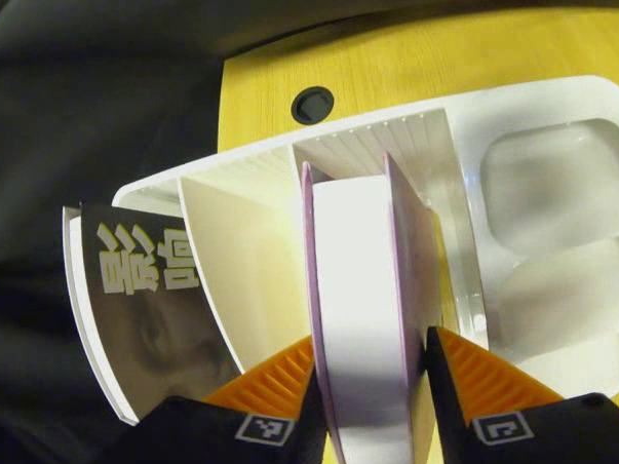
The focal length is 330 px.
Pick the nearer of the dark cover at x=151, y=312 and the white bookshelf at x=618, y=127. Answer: The white bookshelf.
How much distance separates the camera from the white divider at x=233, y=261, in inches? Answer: Around 9.8 in.
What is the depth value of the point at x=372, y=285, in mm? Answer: Around 104 mm.
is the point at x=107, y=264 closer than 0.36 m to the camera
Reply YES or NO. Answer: YES.
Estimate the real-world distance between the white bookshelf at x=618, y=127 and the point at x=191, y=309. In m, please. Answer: Around 0.296 m.
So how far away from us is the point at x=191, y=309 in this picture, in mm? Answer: Around 226 mm.
